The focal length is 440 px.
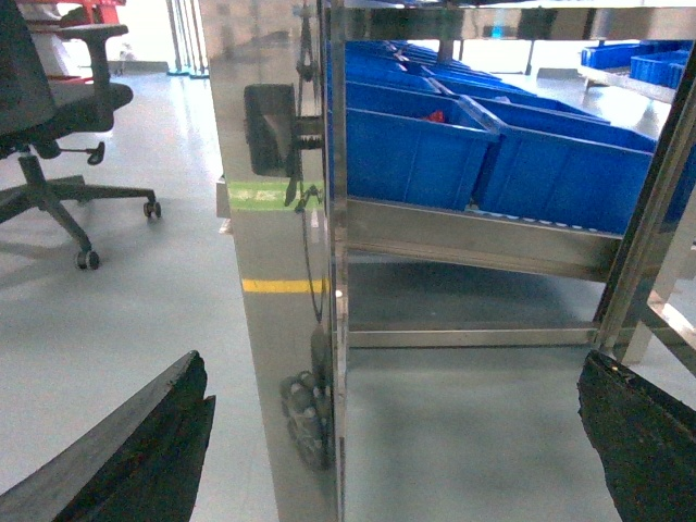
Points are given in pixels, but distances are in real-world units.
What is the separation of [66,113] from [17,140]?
13.6cm

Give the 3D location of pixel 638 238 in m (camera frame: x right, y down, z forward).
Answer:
(0.514, -0.058, 0.789)

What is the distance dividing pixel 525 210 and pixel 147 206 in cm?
126.3

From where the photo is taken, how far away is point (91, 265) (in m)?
1.243

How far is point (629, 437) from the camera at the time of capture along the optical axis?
8.3 centimetres

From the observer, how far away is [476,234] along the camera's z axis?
2.819 feet

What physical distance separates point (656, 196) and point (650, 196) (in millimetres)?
10

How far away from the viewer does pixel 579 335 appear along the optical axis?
0.919 metres

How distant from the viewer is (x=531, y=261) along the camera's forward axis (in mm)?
897

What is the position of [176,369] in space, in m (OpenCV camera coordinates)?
(-0.036, 0.020, 0.089)

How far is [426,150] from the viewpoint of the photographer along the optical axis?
80.8cm

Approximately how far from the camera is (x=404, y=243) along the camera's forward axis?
866 millimetres

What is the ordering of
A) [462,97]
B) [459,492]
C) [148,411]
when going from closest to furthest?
1. [148,411]
2. [459,492]
3. [462,97]

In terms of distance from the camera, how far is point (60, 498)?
2.37 inches

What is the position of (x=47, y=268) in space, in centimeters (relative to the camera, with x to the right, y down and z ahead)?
(-88.8, -0.7, 125.3)

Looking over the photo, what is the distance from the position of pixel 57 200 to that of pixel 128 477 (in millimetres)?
1554

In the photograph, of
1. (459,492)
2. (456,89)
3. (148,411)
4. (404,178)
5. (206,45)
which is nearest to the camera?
(148,411)

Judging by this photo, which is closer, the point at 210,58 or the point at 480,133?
the point at 210,58

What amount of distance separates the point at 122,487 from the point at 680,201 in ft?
2.881

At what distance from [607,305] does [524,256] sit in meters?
0.194

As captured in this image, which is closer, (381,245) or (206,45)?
(206,45)

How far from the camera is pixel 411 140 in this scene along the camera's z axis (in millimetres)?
797
